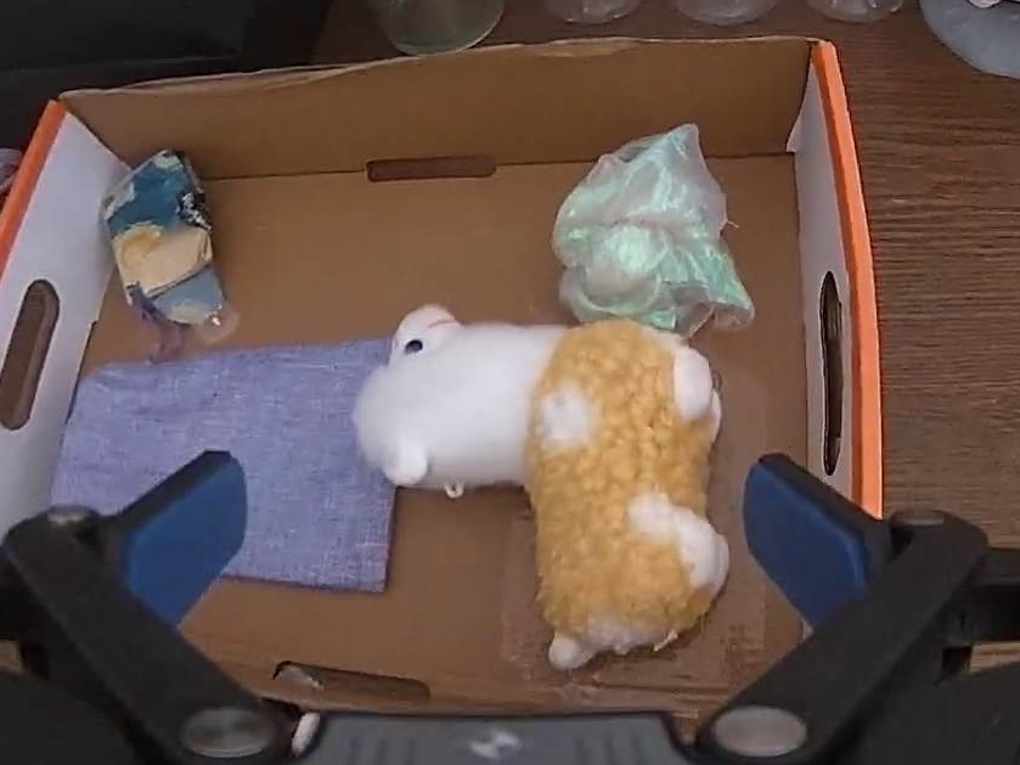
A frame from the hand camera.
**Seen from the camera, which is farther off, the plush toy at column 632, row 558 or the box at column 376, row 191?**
The box.

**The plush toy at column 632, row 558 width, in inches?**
Approximately 2.1 inches.

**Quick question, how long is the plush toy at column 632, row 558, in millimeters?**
Approximately 100 millimeters.

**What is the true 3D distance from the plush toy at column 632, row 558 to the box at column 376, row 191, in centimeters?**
Approximately 20.8 centimeters.

